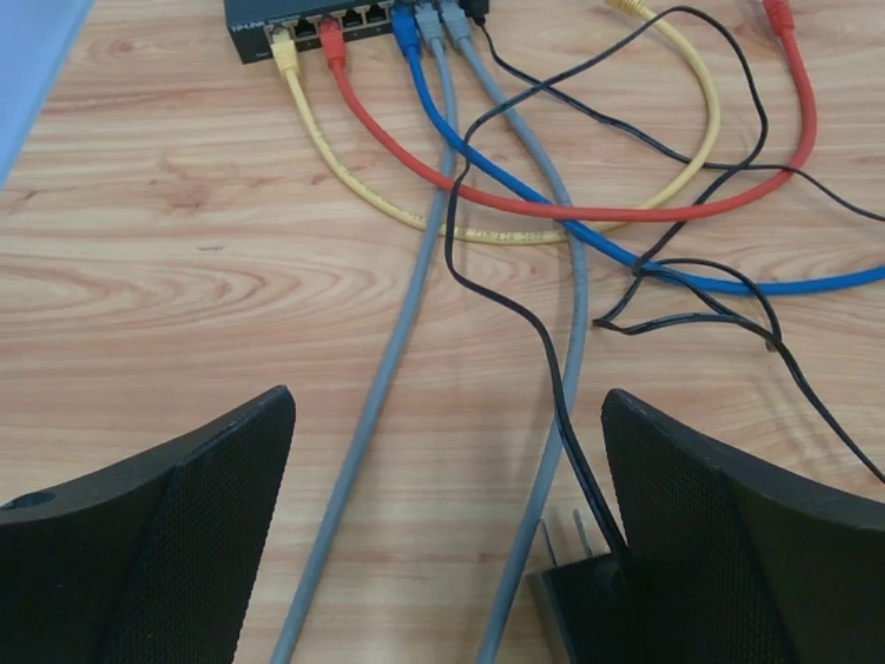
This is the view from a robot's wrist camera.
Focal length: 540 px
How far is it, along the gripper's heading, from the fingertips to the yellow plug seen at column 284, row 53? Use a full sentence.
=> For the fingertips to be even with the yellow plug seen at column 284, row 53, the arm must advance 24.3 centimetres.
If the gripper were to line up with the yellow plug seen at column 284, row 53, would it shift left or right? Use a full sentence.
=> In the photo, the yellow plug seen at column 284, row 53 is found to the left of the gripper.
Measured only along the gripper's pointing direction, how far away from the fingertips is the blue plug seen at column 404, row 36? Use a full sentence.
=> Measured along the approach axis, the fingertips are short of the blue plug seen at column 404, row 36 by 25.7 centimetres.
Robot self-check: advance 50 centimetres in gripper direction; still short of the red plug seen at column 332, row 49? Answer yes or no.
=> no
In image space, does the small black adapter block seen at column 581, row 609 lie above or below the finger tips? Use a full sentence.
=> The small black adapter block seen at column 581, row 609 appears below the finger tips in the frame.
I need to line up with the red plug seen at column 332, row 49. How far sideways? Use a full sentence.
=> The sideways correction needed to align the end effector with the red plug seen at column 332, row 49 is 6.9 centimetres left.
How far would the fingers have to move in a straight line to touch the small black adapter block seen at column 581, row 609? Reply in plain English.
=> Distance from the fingertips to the small black adapter block seen at column 581, row 609: 5.9 centimetres.
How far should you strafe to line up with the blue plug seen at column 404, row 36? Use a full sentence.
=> The side offset from the fingertips to the blue plug seen at column 404, row 36 works out to 2.8 centimetres left.
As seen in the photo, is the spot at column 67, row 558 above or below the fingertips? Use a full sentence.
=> The spot at column 67, row 558 appears below the fingertips in the photo.
